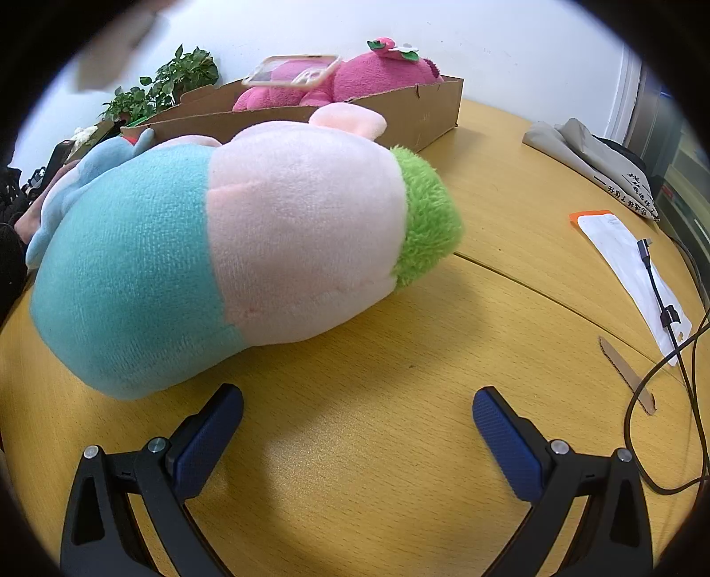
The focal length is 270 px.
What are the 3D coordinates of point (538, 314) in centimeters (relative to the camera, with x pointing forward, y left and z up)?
(14.2, -11.3, -0.6)

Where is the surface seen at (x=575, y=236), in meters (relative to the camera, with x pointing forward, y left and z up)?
(0.195, -0.213, 0.066)

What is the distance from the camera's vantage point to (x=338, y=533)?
7.9 cm

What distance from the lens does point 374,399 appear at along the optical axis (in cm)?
11.5

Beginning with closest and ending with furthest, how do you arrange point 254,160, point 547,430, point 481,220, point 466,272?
point 254,160, point 547,430, point 466,272, point 481,220

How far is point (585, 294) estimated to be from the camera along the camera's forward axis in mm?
152

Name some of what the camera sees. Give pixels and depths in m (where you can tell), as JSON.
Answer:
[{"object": "black cable", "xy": [666, 311]}, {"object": "grey folded cloth", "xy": [595, 160]}, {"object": "box", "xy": [426, 116], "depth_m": 0.258}, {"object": "cardboard strip", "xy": [626, 373]}]

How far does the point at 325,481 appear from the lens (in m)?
0.093

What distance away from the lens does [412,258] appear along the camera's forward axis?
0.103 meters

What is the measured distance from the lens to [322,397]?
11.7 cm

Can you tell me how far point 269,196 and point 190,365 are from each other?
0.063m

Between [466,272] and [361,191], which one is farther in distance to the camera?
[466,272]

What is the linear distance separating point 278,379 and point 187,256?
0.247ft

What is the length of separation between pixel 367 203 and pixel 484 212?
0.549 feet

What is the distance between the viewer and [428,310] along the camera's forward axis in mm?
144

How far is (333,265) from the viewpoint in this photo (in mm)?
86

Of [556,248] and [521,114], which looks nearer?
[556,248]
